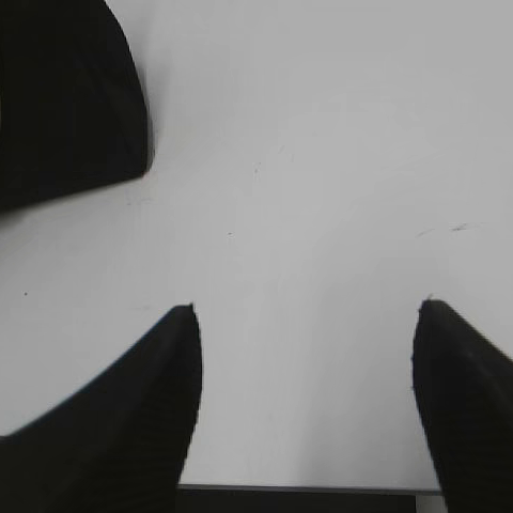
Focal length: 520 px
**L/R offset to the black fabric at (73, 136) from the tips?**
17.1 centimetres to the left

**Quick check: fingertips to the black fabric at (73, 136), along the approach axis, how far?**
29.6 centimetres

